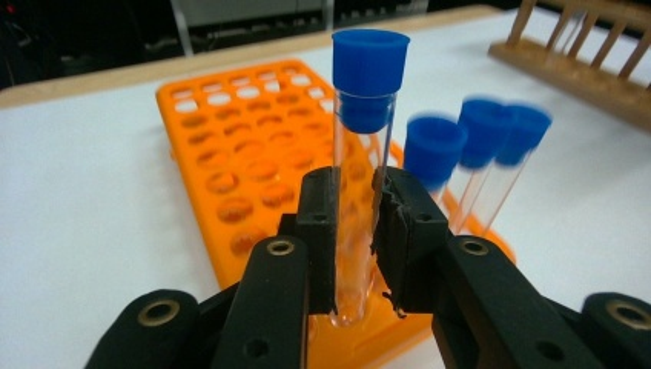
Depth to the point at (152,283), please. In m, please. Looks like 0.189 metres.
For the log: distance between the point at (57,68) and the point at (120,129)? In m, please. Approximately 1.757 metres.
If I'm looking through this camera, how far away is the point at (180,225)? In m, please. Roughly 0.220 metres from the viewpoint.
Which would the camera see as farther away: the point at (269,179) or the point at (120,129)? The point at (120,129), by depth.
